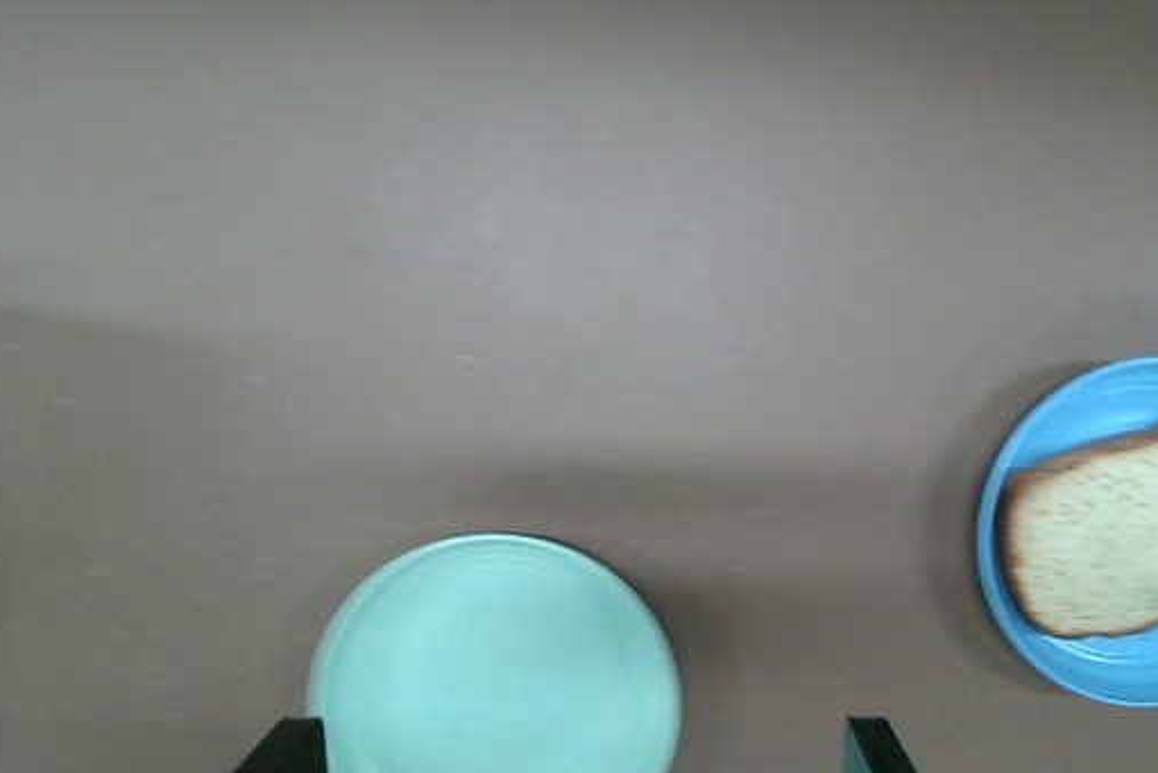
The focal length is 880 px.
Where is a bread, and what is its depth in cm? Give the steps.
Pixel: (1122, 531)
Edges: (1105, 443), (1151, 627)
Size in the image = √((1151 - 1105)² + (627 - 443)²) = 190 px
Physical size ≈ 10.7 cm
Distance from the camera = focal length × physical size / size in the image = 880 × 10.7 / 190 = 49.6 cm
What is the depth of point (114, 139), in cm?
47.7
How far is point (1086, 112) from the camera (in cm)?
48.9
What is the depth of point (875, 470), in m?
0.503
